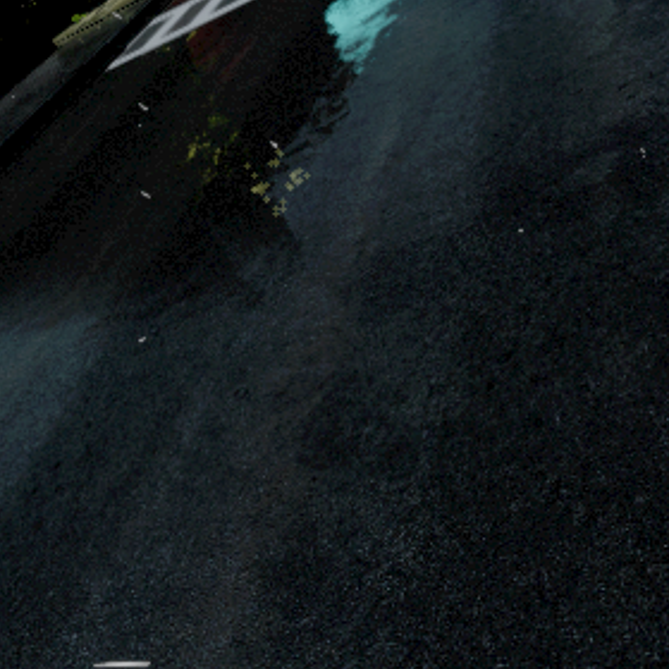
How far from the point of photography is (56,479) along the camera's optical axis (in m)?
6.34

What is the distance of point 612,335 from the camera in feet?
13.4

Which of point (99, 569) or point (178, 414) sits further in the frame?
point (178, 414)

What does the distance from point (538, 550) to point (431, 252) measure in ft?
8.48

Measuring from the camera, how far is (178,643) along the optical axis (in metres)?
4.49

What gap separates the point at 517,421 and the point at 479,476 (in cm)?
35

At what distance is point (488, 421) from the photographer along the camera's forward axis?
4208 mm

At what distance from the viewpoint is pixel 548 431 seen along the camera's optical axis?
3930mm

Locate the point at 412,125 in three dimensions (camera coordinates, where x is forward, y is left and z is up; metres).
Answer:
(7.22, -0.77, 2.05)

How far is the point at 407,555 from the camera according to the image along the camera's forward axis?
13.0ft

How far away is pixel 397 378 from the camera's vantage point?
4872 mm

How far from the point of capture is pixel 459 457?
13.7 ft

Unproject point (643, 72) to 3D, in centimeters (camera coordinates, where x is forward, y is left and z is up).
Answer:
(560, -249, 209)

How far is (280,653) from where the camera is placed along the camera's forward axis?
13.3 feet

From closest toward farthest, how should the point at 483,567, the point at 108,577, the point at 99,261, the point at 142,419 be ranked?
1. the point at 483,567
2. the point at 108,577
3. the point at 142,419
4. the point at 99,261

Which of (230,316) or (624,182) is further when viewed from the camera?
(230,316)

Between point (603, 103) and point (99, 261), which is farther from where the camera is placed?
point (99, 261)

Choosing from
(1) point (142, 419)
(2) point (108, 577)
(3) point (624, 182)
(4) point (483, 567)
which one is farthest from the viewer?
(1) point (142, 419)

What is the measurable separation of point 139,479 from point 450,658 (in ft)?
9.48

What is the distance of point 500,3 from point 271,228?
150 inches

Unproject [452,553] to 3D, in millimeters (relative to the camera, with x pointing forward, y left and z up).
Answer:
(3816, -593, -1014)

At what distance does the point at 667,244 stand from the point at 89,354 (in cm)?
531

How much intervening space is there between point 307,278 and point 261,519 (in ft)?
7.18
